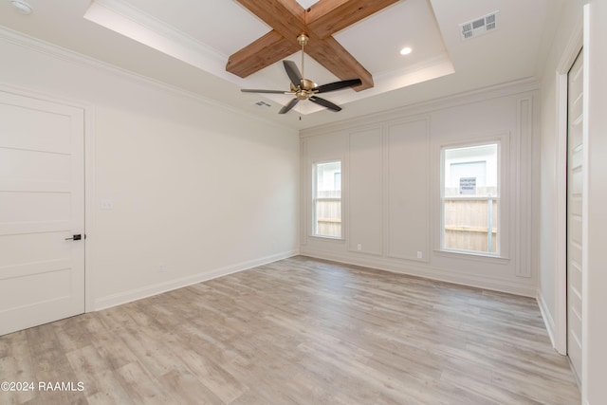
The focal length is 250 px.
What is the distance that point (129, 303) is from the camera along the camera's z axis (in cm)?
327

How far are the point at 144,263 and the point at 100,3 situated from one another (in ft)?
10.0

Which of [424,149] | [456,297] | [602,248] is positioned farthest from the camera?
[424,149]

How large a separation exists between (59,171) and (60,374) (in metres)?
2.13

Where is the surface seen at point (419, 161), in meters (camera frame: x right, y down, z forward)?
(2.11, -0.74, 4.45)

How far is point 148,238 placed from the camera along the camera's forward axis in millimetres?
3559

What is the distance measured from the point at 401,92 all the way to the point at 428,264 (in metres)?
2.96

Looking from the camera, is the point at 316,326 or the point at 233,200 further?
the point at 233,200

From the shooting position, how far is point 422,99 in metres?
4.21

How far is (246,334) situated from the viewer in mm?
2541

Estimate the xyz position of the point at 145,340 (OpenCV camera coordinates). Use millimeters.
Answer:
(-1551, 1360, 2410)

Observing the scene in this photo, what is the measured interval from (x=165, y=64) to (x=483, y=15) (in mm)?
3569

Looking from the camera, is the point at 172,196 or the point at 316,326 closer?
the point at 316,326

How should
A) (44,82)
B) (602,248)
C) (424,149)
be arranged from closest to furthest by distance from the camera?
(602,248)
(44,82)
(424,149)

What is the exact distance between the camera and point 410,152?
454 centimetres

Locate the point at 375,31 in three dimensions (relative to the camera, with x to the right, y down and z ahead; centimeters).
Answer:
(86, -204, 293)

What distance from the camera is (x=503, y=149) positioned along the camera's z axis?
3709 millimetres

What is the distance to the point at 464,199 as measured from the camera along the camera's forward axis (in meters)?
4.15

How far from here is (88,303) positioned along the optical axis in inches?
118

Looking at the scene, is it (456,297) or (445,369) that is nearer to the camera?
(445,369)

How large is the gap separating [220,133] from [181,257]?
7.37 ft

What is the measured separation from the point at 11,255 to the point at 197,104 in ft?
9.72

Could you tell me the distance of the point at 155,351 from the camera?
225cm
